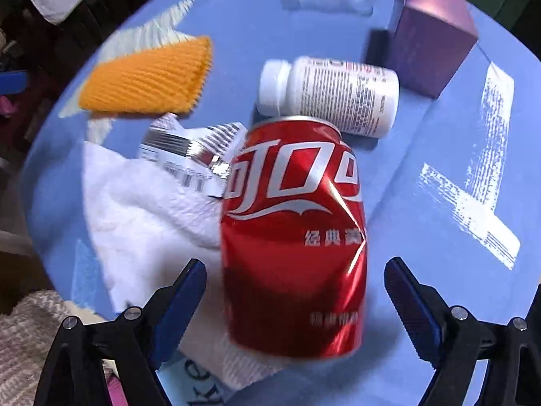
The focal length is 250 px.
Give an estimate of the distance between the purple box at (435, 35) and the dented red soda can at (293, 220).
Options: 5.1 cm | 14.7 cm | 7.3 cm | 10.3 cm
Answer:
14.7 cm
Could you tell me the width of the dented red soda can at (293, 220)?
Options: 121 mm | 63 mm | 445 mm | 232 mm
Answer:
63 mm
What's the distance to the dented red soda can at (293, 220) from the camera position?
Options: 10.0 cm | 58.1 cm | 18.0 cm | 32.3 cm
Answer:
10.0 cm
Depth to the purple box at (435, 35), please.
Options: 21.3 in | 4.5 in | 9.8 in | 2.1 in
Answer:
4.5 in
